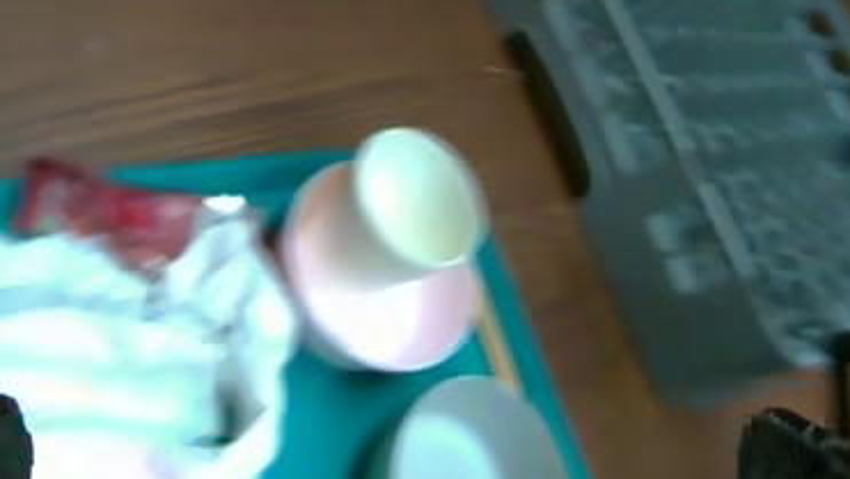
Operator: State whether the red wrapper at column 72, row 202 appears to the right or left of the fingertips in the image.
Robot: Left
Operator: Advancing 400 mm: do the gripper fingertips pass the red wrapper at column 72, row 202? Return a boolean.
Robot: True
